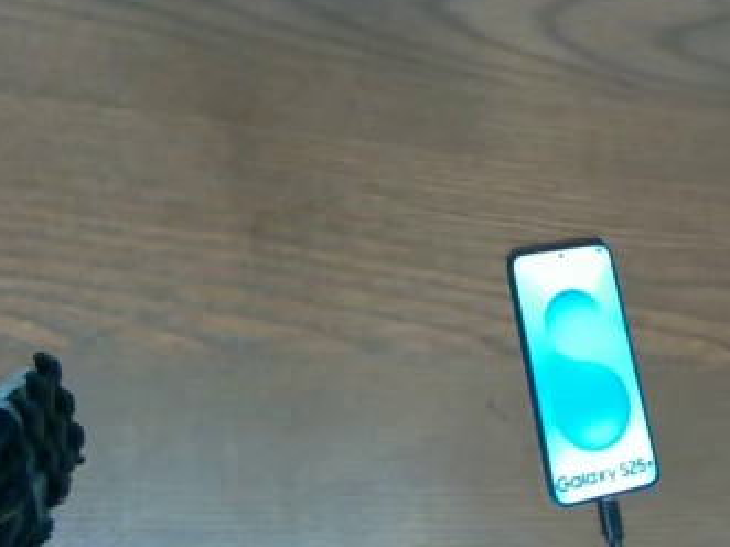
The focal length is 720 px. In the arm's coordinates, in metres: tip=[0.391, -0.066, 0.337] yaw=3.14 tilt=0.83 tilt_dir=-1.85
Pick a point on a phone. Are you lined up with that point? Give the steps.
Phone: at (574, 327)
Spot straight below the gripper: (245, 416)
Error right in the image: about 0.206 m
Error up in the image: about 0.056 m
Image right, in the arm's axes = (cos(yaw), sin(yaw)) = (cos(3.14), sin(3.14)) = (-1.000, 0.002)
Image up, in the arm's axes = (-sin(yaw), cos(yaw)) = (-0.002, -1.000)
Move = error right * image right + error up * image up = 0.206 * (-1.000, 0.002) + 0.056 * (-0.002, -1.000) = (-0.206, -0.056) m
New position = tip + move = (0.391, -0.066) + (-0.206, -0.056) = (0.185, -0.122) m
Length of the move = sqrt((-0.206)^2 + (-0.056)^2) = 0.213 m
Lined up (within 0.02 m)? 0.213 >= 0.02, so no
